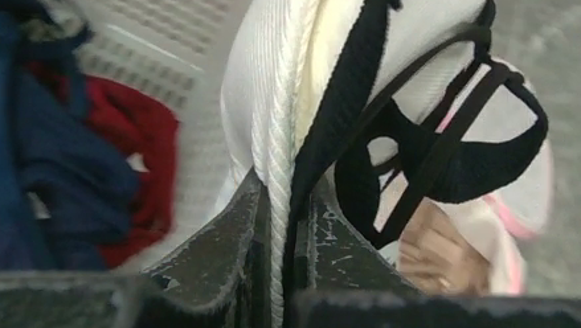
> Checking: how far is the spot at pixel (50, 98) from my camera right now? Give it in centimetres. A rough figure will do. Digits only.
33
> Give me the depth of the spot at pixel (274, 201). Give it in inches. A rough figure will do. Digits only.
4
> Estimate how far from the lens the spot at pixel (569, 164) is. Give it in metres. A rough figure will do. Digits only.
0.54
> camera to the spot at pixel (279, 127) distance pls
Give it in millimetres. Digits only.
118
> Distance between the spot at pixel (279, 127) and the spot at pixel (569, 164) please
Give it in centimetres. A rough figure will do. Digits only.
50
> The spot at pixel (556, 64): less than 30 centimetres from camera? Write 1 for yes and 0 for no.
0
